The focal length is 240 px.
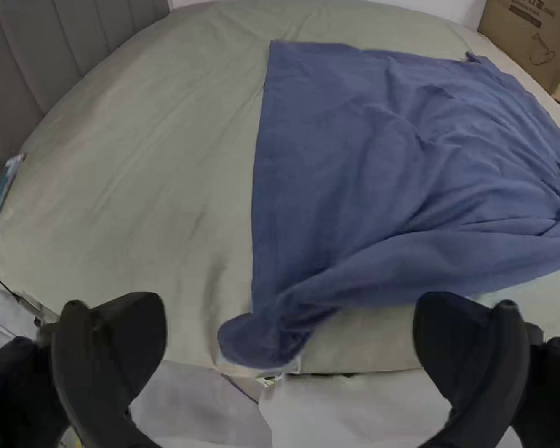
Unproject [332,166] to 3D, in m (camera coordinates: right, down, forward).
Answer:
(0.050, -0.054, 0.219)

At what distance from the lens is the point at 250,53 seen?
35.7cm

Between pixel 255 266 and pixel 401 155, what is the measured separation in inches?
6.95

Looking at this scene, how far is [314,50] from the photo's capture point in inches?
13.43

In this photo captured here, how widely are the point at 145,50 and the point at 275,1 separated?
0.52m

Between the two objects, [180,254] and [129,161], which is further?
[129,161]

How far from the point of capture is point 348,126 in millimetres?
244

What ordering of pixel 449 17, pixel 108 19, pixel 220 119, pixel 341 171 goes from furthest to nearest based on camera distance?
1. pixel 449 17
2. pixel 108 19
3. pixel 220 119
4. pixel 341 171

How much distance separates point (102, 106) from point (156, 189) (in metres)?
0.27

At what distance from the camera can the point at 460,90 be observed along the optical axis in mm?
285

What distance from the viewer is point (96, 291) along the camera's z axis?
0.17 metres

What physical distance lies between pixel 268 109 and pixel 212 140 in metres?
0.08

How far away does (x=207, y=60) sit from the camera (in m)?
0.35

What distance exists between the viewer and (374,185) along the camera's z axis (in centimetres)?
20.3

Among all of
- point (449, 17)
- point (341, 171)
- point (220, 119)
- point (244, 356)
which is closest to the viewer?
point (244, 356)

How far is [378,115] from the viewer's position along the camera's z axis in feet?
0.81

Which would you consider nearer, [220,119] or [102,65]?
[220,119]

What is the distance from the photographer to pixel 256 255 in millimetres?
184

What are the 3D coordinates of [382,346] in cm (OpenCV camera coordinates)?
(7.5, 9.5, 15.6)

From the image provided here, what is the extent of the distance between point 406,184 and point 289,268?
131mm

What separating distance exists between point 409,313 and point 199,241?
179 mm

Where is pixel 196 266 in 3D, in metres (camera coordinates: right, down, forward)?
(-0.066, 0.035, 0.181)

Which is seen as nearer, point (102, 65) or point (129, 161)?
point (129, 161)
